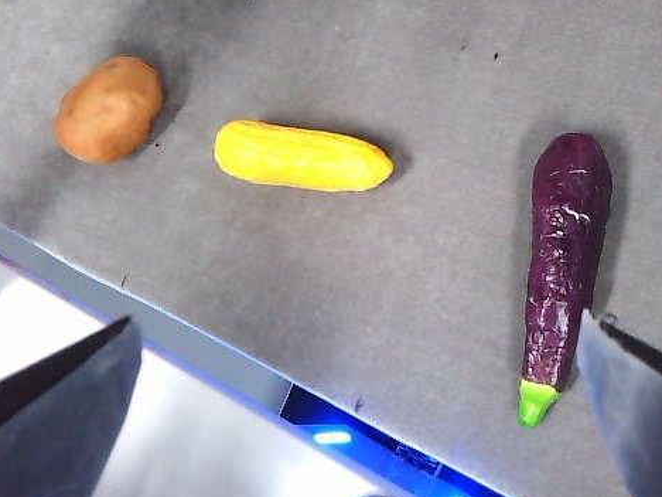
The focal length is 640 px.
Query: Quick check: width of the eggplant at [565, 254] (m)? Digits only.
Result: 0.036
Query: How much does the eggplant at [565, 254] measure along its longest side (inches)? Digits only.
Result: 6.0
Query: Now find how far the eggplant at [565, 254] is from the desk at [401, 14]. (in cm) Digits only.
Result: 21.6
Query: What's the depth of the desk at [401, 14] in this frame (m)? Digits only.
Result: 0.461
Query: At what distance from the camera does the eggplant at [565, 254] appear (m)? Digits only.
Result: 0.351
